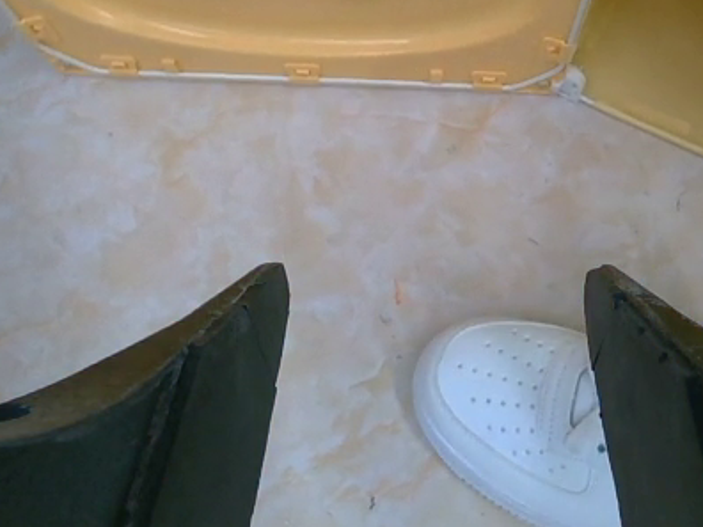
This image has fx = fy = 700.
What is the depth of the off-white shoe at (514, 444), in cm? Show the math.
True span ≈ 10.7 cm
Opposite edges: (490, 320), (529, 522)
Span in pixels = √((529 - 490)² + (522 - 320)²) = 206 px
Distance = focal length · true span / span in pixels = 700 · 10.7 / 206 = 36.4 cm
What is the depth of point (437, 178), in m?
0.459
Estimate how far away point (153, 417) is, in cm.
8.1
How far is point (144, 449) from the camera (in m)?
0.079
